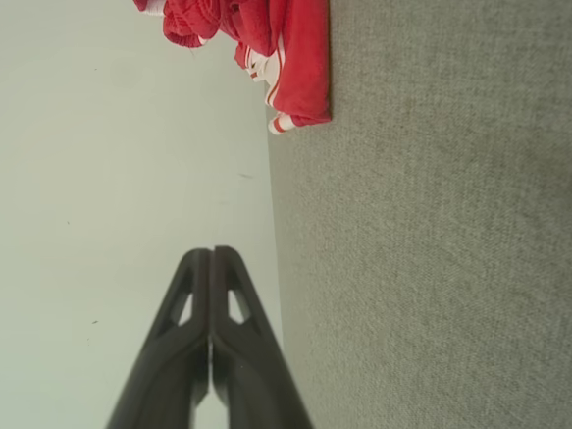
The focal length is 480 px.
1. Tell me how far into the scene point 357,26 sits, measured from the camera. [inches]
7.7
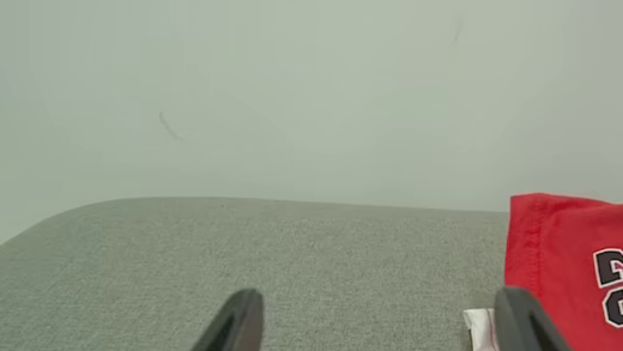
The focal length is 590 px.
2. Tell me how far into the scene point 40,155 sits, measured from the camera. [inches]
27.1
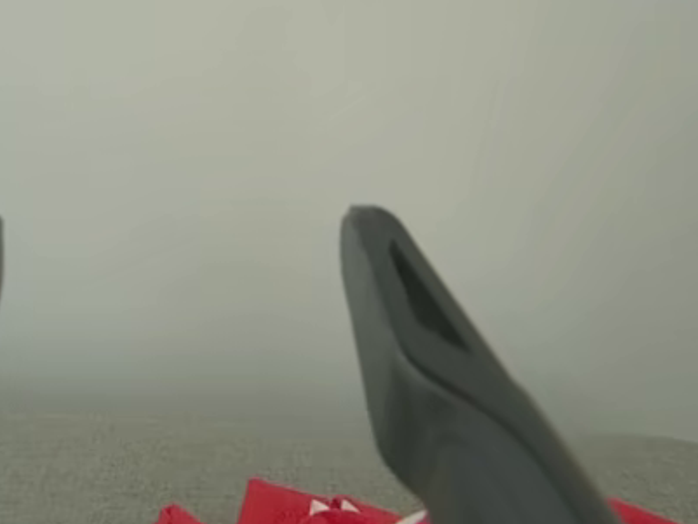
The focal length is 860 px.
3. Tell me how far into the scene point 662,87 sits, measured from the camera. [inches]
16.0
